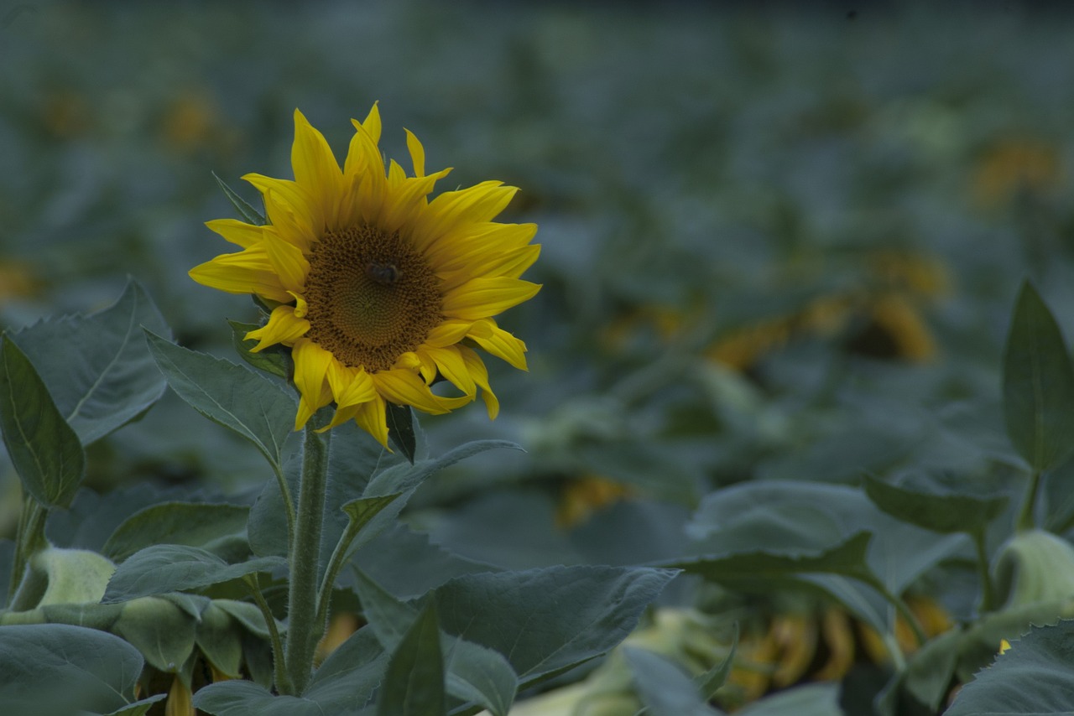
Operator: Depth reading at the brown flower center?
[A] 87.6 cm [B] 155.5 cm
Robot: A
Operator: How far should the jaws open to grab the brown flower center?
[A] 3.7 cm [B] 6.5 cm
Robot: B
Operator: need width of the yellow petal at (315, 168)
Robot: 2.0 cm
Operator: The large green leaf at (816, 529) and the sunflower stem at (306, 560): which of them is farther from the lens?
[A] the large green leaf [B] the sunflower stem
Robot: A
